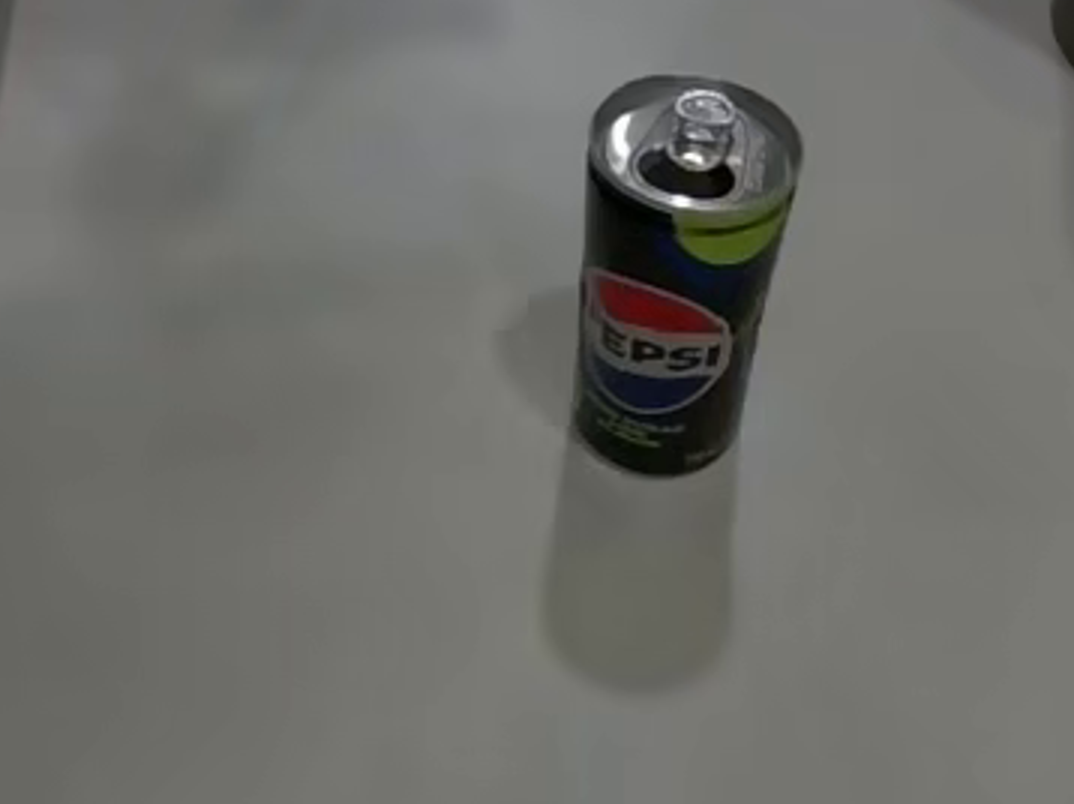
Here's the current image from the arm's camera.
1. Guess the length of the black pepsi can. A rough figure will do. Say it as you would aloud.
eleven centimetres
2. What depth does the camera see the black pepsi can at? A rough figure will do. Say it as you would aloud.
twenty-seven centimetres
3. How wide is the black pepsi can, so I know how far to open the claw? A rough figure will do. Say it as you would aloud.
five centimetres
